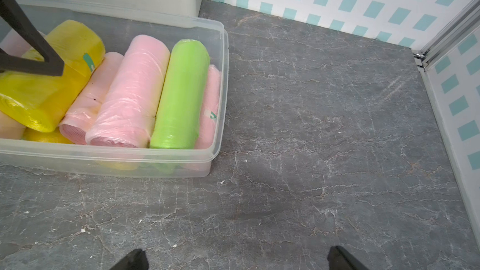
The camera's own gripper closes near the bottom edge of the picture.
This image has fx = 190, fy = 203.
Prompt: Could you tell me the side and height adjustment to line the gripper up with the yellow roll at (34,98)?
(A) left 8.3in, then up 2.0in
(B) right 8.3in, then down 2.0in
(C) left 8.3in, then down 2.0in
(D) right 8.3in, then up 2.0in
Response: A

Prompt: Say the move that gets the fingers lined up with the green roll at (176,133).
(A) right 2.5in, then up 0.9in
(B) left 2.5in, then up 0.9in
(C) left 2.5in, then down 0.9in
(D) right 2.5in, then down 0.9in
Response: B

Prompt: I need the approach-axis distance from the fingertips to the pink roll at (121,128).
(A) 7.7in
(B) 4.4in
(C) 13.3in
(D) 2.6in
Response: B

